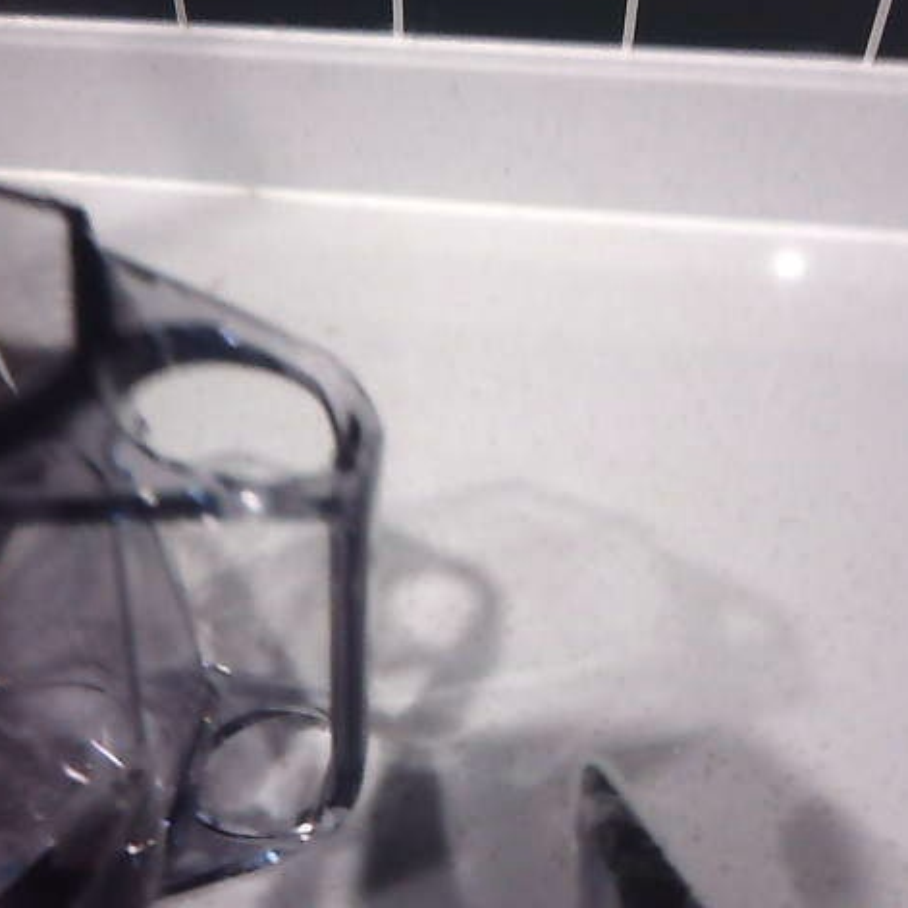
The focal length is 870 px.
1. Would the mug at (x=112, y=619) remain out ahead of the end effector after it moves 3 centimetres forward? Reply YES or NO.
YES
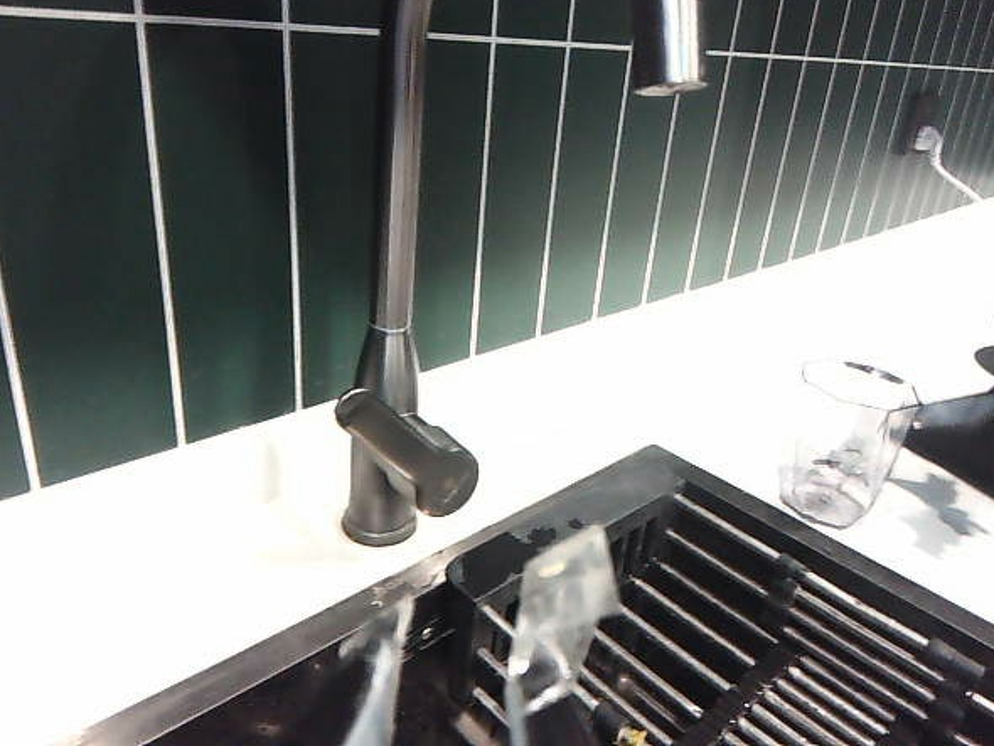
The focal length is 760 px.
2. Would the faucet at (x=395, y=277) remain out ahead of the end effector after it moves 18 centimetres forward? Reply YES or NO.
YES
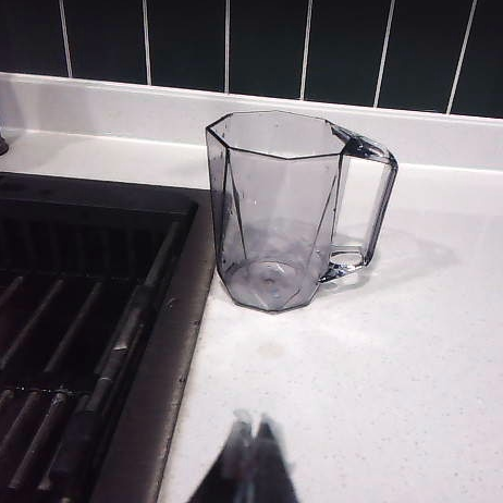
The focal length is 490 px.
3. Would the slatted rack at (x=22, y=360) remain out ahead of the end effector after it moves 40 centimetres forward? Reply YES or NO.
NO
